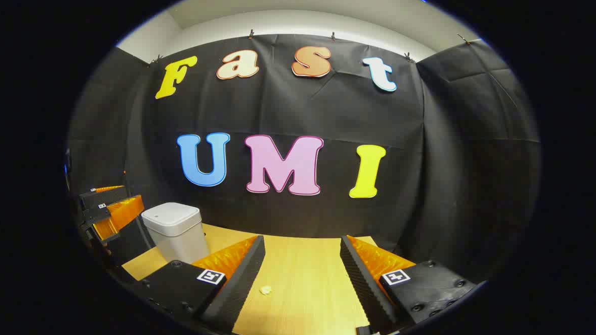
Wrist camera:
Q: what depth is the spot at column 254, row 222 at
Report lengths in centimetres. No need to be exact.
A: 80
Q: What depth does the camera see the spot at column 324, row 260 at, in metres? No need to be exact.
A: 0.61
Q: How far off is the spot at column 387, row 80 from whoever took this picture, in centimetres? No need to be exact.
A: 64
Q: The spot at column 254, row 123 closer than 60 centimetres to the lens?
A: No.
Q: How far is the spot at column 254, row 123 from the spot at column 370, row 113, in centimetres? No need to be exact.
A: 56
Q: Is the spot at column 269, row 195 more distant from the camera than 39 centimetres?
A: Yes.
